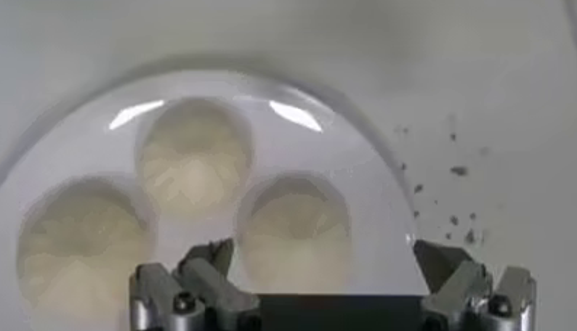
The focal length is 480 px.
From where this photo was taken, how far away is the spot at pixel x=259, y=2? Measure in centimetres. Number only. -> 39.9
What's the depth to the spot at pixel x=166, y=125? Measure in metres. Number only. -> 0.344
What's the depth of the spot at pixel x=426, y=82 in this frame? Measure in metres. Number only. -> 0.411
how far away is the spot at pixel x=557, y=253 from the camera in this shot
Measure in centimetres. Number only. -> 40.5
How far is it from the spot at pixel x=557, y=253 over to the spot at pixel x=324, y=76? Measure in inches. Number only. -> 9.8
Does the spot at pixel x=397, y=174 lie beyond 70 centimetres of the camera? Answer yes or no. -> no
